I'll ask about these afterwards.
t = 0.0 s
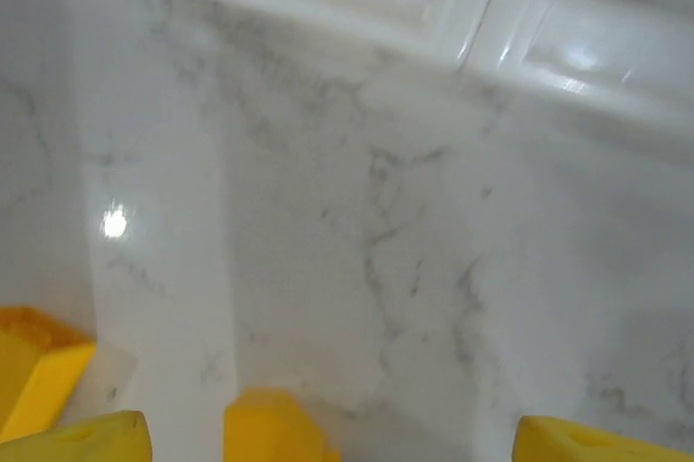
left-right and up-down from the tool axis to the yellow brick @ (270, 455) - 1.8 cm left / 4.0 cm down
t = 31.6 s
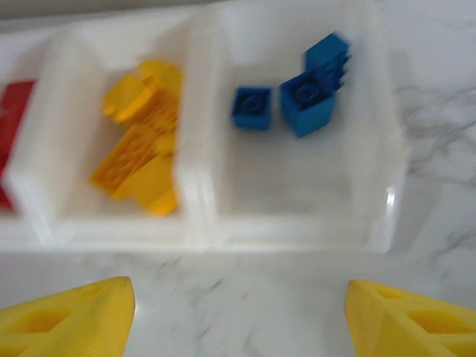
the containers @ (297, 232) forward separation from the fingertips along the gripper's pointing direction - 8.8 cm
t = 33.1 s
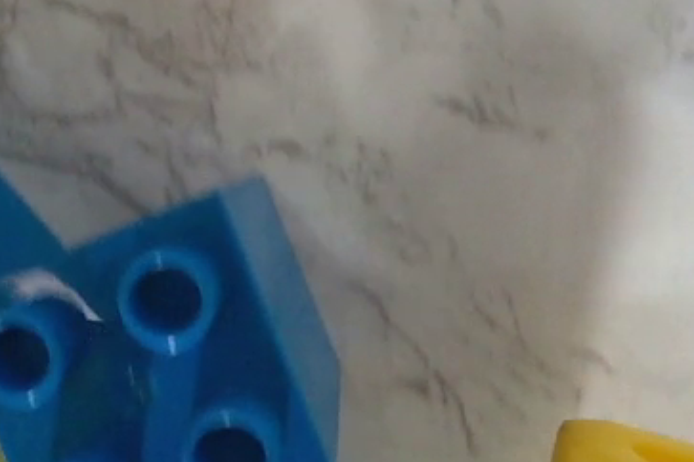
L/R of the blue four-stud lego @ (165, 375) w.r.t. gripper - left
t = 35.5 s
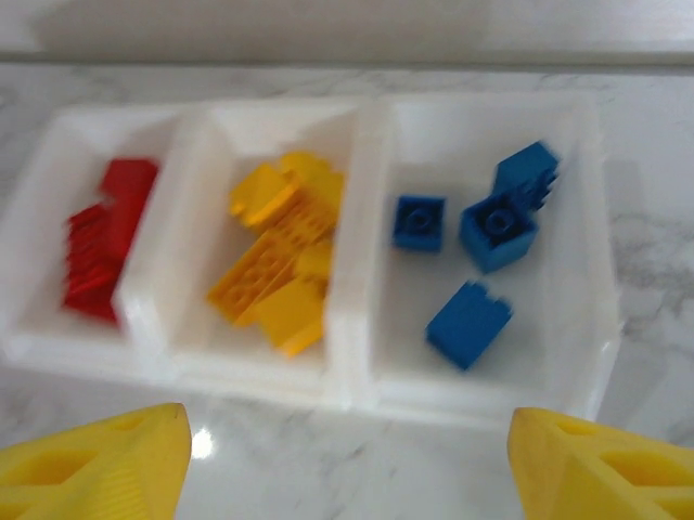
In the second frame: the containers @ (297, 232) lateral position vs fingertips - 3.7 cm right
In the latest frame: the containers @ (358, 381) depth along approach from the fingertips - 10.7 cm
